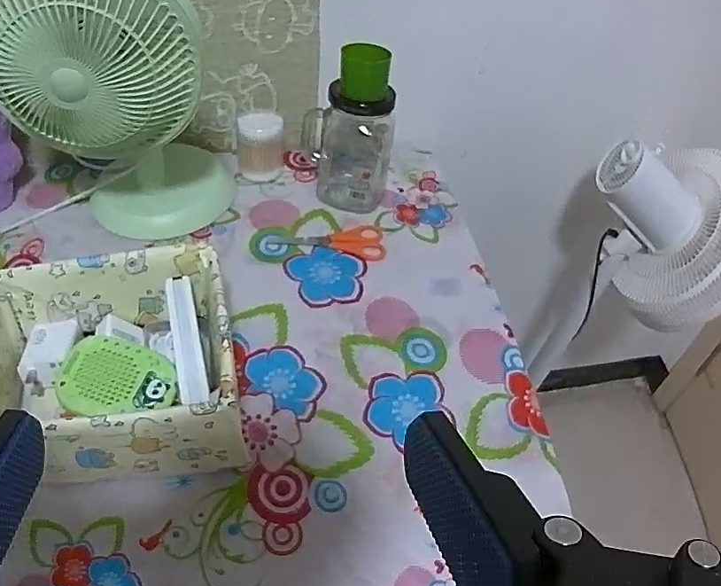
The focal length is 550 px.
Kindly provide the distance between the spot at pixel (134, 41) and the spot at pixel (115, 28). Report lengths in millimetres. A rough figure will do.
About 18 mm.
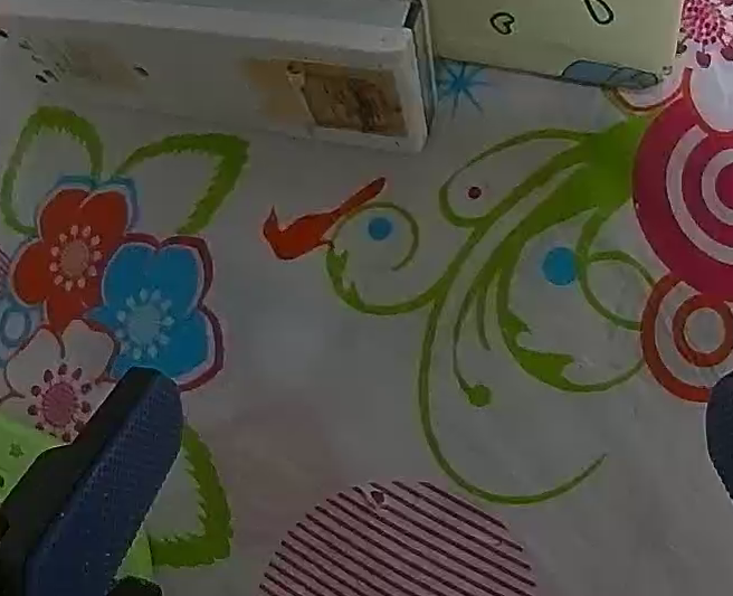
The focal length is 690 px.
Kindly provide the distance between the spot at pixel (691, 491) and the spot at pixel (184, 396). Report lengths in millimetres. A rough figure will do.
About 112 mm.
